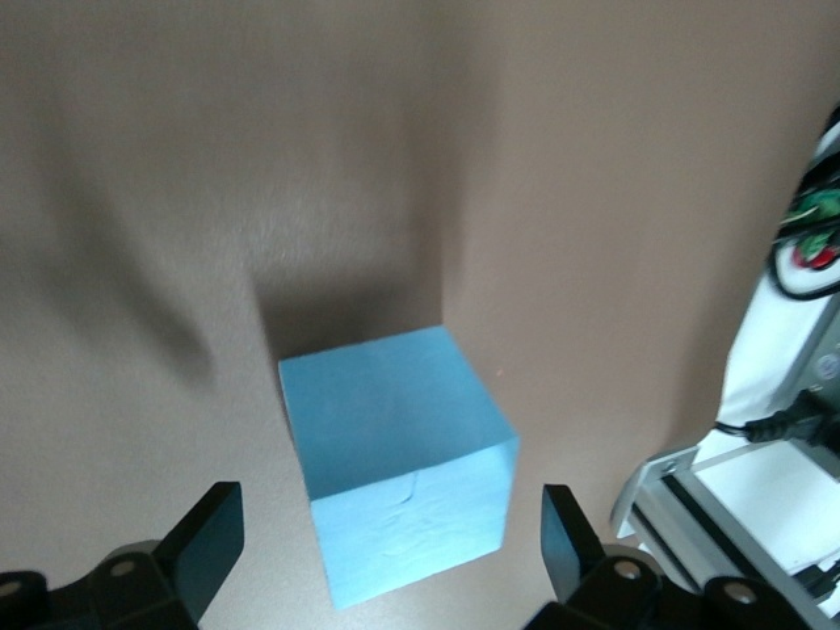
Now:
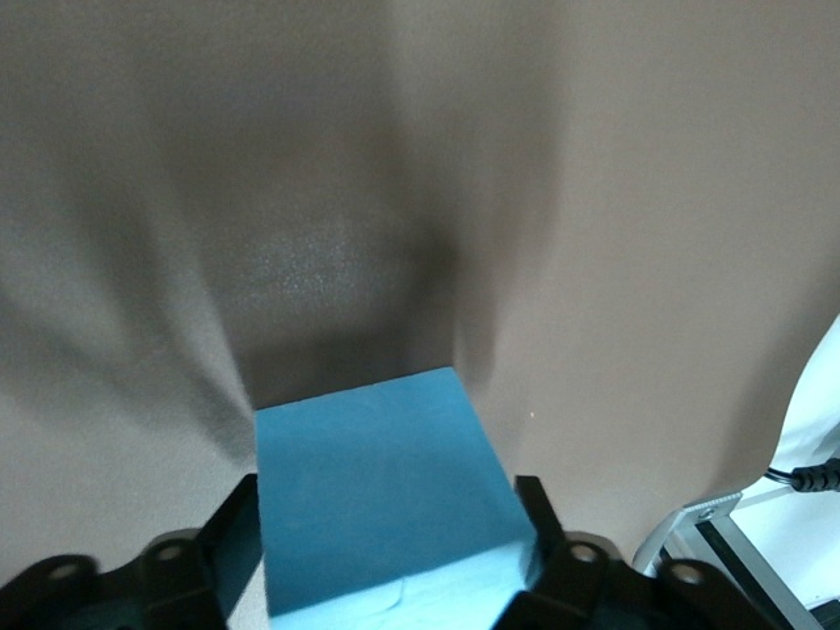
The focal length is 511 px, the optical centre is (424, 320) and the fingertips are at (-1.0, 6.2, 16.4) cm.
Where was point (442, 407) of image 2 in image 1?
[437, 354]
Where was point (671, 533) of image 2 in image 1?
[640, 487]
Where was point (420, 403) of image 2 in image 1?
[418, 352]
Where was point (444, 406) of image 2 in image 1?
[438, 353]
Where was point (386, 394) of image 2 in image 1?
[389, 346]
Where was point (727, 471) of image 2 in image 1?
[681, 424]
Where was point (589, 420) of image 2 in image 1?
[553, 377]
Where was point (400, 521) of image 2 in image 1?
[409, 433]
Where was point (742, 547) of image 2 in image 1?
[708, 503]
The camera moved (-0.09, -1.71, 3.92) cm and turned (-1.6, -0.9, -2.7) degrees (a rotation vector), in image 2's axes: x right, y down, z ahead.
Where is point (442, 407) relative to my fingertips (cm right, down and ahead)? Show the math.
Match in image 1: (437, 354)
Lens distortion: small
With the camera's turn undone = (437, 354) rotated by (1.6, 0.9, 2.7) degrees = (444, 340)
Shift in y = 340 - 407 = -67 px
Pixels from centre = 340 - 320 = 20 px
Depth = (focal length * move down - pixels from centre * move ahead) / shift = (511 * (-1.71) - 20 * 3.92) / (-67) = (-873.81 - 78.4) / (-67) = -952.21 / (-67) = 14.2 cm
Right of the camera = (x - centre x) * depth / focal length = (442 - 424) * 14.2 / 511 = 0.5 cm
Down from the camera = (y - centre y) * depth / focal length = (407 - 320) * 14.2 / 511 = 2.4 cm
From the fingertips = (right, down, depth) - fingertips = (0.5, 2.4, 14.2) - (-1.0, 6.2, 16.4) = (1.5, -3.8, -2.2) cm
Between the fingers? no
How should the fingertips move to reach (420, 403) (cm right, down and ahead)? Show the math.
Match in image 1: (418, 352)
Lens distortion: small
With the camera's turn undone = (418, 352) rotated by (1.6, 0.9, 2.7) degrees = (425, 338)
Shift in y = 338 - 403 = -65 px
Pixels from centre = 338 - 320 = 18 px
Depth = (focal length * move down - pixels from centre * move ahead) / shift = (511 * (-1.71) - 18 * 3.92) / (-65) = (-873.81 - 70.56) / (-65) = -944.37 / (-65) = 14.5 cm
Right of the camera = (x - centre x) * depth / focal length = (420 - 424) * 14.5 / 511 = -0.1 cm
Down from the camera = (y - centre y) * depth / focal length = (403 - 320) * 14.5 / 511 = 2.4 cm
From the fingertips = (right, down, depth) - fingertips = (-0.1, 2.4, 14.5) - (-1.0, 6.2, 16.4) = (0.9, -3.8, -1.9) cm
Between the fingers? no
